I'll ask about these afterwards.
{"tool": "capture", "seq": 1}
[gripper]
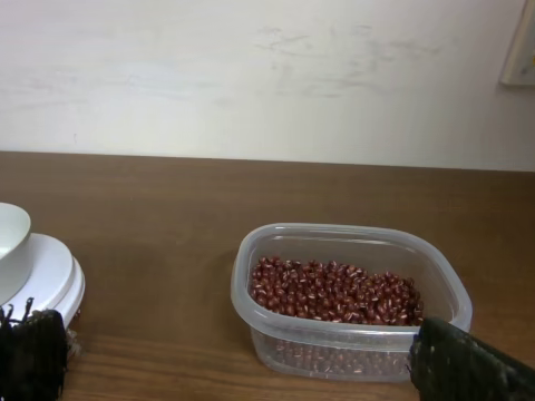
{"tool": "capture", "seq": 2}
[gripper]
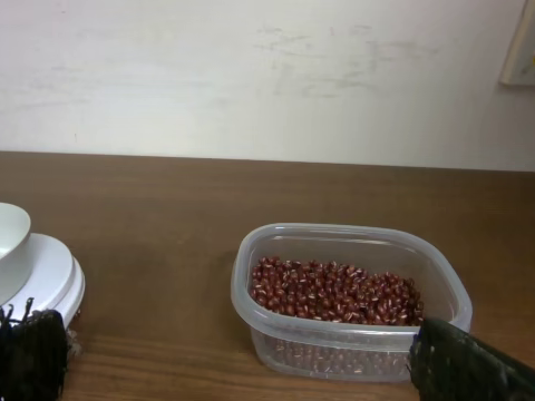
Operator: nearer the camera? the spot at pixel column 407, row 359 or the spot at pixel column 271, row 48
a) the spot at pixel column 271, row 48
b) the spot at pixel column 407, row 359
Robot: b
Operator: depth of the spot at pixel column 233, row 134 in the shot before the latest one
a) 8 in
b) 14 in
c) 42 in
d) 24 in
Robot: d
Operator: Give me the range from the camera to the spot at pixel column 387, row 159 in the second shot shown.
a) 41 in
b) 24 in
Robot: b
